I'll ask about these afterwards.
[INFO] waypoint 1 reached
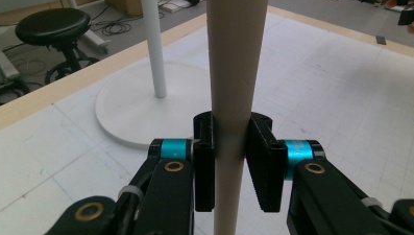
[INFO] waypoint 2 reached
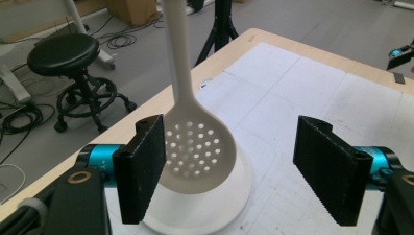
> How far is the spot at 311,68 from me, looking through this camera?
about 59.7 cm
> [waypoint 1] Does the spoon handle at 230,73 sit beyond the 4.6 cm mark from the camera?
yes
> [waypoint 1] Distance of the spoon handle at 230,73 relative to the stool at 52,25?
about 124.9 cm
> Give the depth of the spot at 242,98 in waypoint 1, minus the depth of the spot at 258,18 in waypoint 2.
-214.3 cm
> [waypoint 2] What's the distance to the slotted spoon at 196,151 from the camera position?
about 25.7 cm
